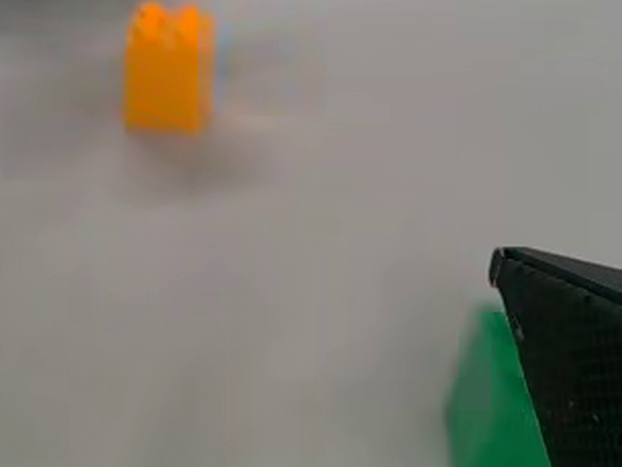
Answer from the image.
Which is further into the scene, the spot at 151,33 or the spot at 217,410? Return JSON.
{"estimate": "spot at 151,33"}
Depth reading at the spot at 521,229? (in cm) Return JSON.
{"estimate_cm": 28.6}
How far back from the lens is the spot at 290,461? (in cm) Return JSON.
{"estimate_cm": 19.8}
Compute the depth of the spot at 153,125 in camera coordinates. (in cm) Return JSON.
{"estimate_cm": 31.3}
